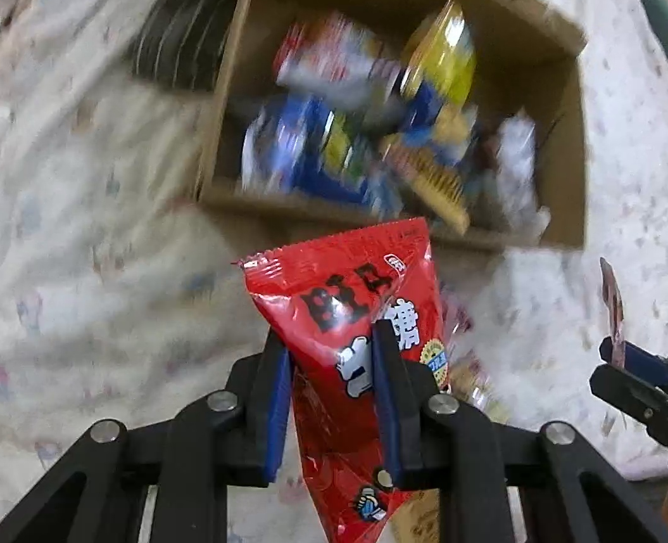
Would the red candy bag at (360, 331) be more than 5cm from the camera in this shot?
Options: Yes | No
Yes
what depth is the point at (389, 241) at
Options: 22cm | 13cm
13cm
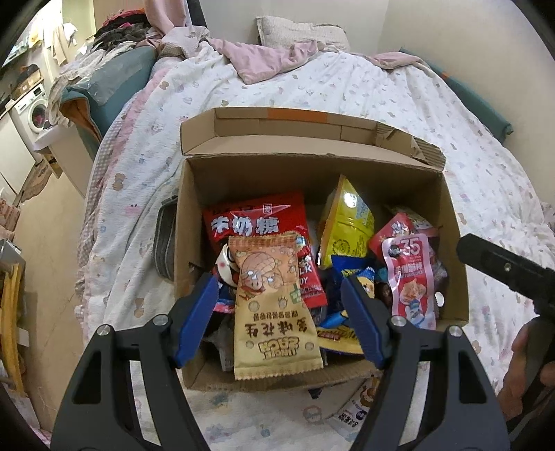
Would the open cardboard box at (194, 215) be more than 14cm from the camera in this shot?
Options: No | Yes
Yes
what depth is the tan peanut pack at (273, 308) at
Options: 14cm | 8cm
14cm
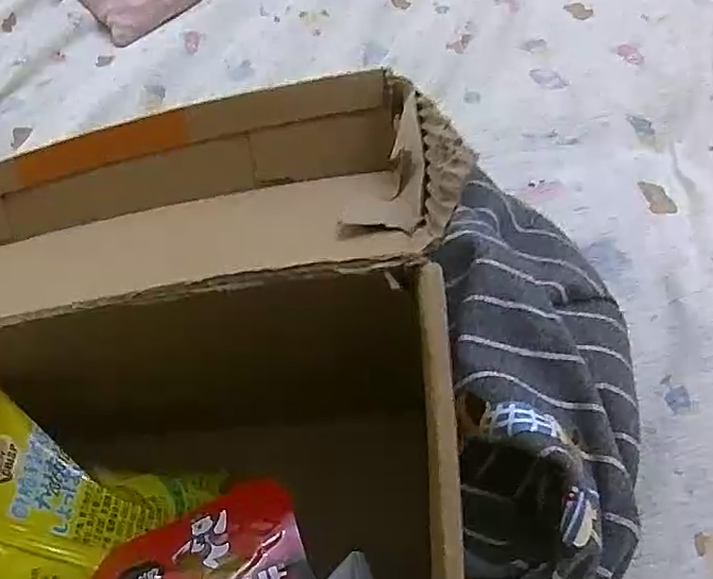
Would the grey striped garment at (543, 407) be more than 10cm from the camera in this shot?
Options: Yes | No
Yes
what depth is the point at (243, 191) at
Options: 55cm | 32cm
32cm
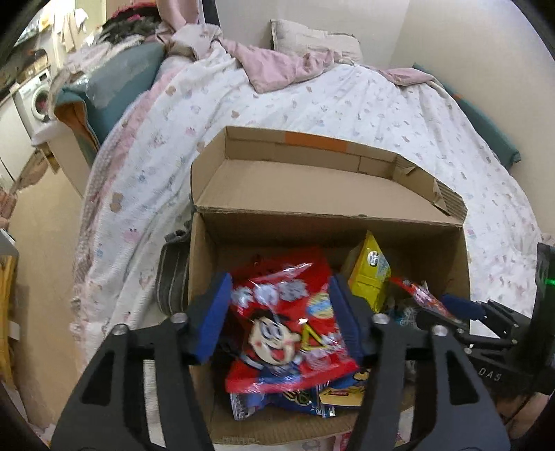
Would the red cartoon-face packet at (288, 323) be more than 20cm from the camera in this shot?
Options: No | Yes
No
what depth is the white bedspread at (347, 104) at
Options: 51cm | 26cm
51cm
